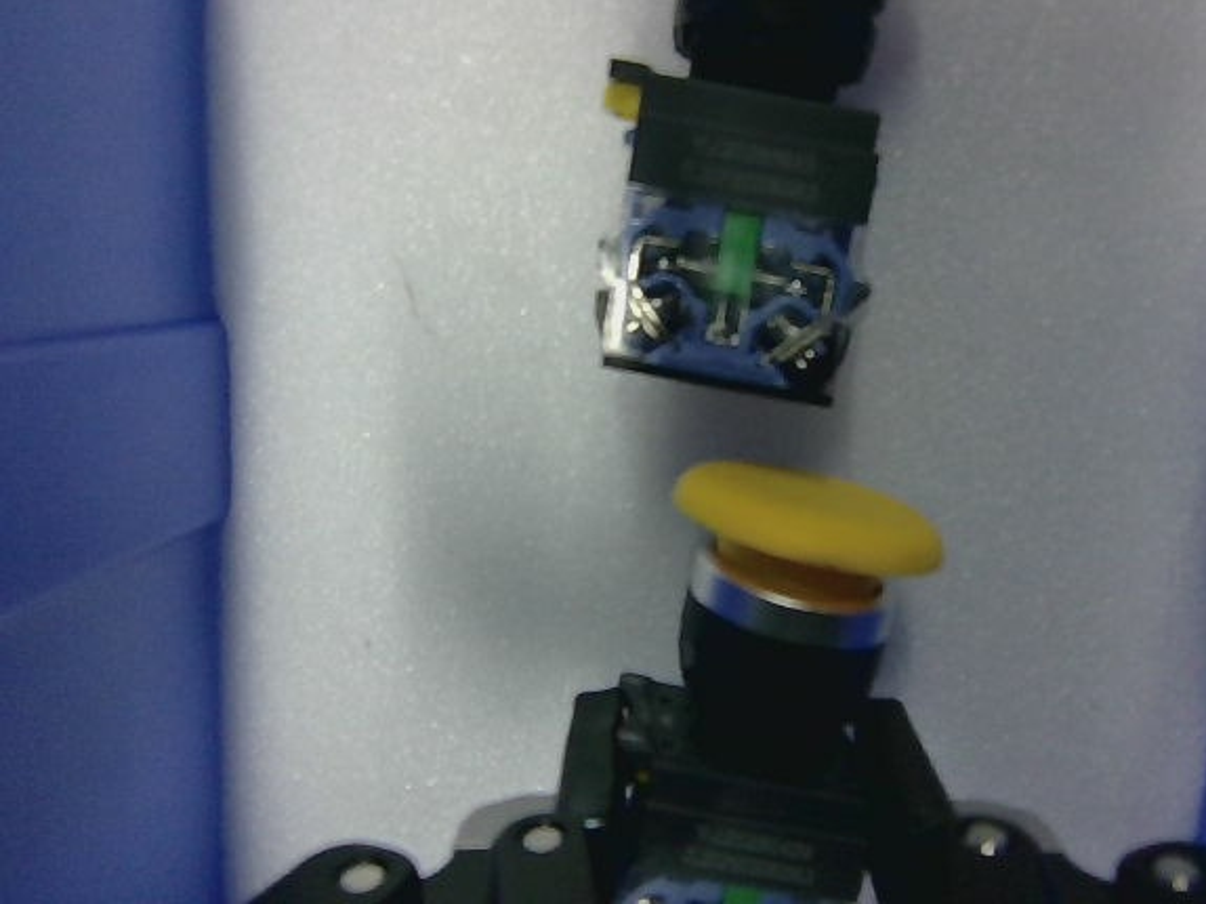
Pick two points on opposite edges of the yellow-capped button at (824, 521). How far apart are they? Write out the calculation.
True size ≈ 4.0 cm
Endpoints: (674, 492), (940, 545)
Size in the image = √((940 - 674)² + (545 - 492)²) = 271 px
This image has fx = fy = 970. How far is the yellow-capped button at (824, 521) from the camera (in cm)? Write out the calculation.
Depth = focal length · true size / size in the image = 970 · 4.0 / 271 = 14.3 cm
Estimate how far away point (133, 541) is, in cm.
14.0
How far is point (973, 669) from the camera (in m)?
0.171
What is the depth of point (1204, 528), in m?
0.166
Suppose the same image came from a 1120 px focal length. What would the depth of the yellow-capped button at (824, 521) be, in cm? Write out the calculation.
Depth = focal length · true size / size in the image = 1120 · 4.0 / 271 = 16.5 cm
